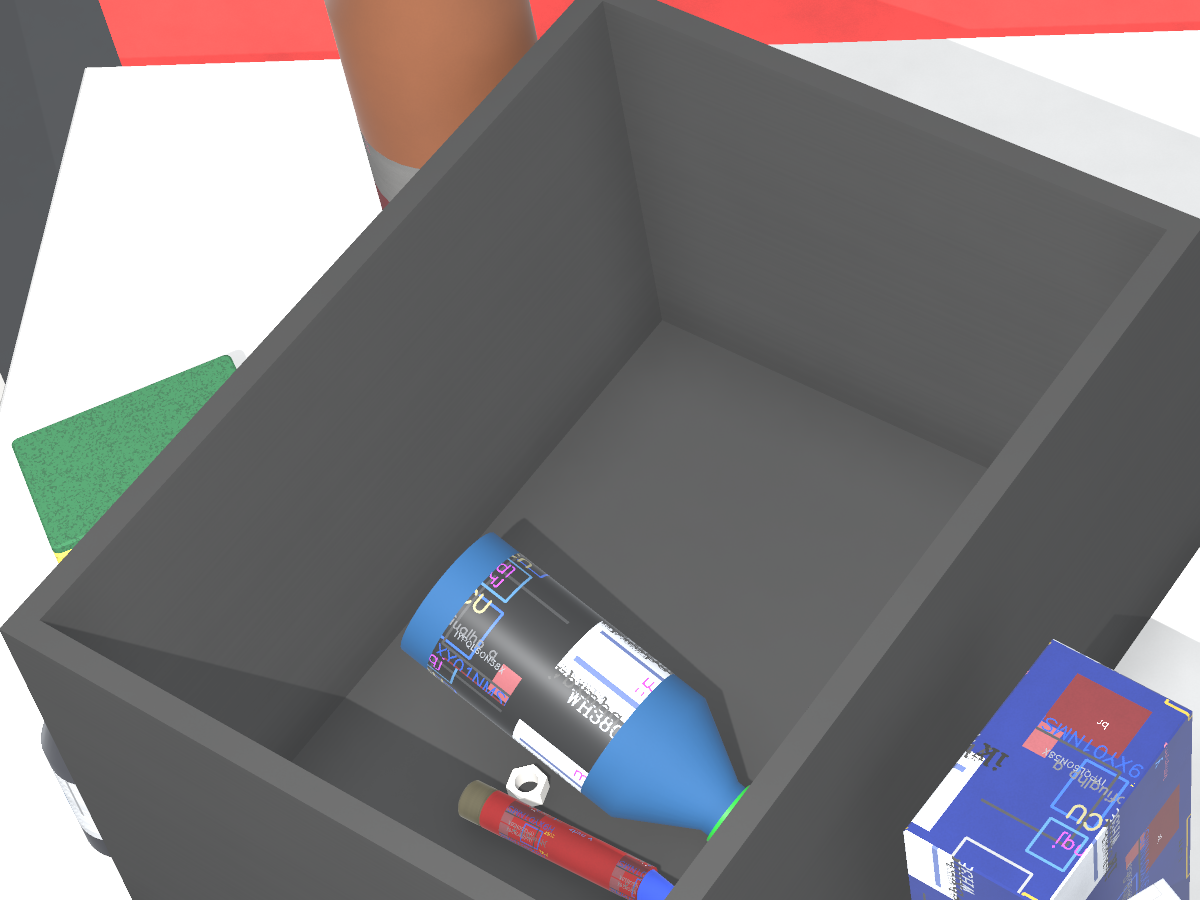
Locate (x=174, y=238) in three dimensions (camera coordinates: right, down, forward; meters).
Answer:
(-0.218, -0.108, 1.664)

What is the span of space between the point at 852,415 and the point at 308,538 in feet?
0.943

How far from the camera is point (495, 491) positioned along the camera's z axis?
151.1cm

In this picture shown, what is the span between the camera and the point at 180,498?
50.96 inches

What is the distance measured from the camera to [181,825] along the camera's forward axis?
1289mm

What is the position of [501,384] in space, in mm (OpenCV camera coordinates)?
(-45, -30, 1475)

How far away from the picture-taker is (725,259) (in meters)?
1.507

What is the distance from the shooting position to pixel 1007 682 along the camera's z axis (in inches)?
51.74

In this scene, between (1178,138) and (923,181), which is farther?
(1178,138)

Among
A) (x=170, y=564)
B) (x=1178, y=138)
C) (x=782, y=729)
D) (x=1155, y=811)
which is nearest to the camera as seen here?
(x=1155, y=811)

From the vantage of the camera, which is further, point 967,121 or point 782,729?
point 967,121

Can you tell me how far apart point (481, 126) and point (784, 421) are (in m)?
0.243

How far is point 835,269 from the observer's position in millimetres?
1457

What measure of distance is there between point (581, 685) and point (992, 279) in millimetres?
247

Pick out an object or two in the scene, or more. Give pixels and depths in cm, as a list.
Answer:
- bottle [573, 690]: 136.8 cm

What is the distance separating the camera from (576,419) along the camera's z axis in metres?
1.550

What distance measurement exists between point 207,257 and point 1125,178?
463mm

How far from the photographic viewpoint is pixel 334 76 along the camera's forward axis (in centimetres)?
172.1
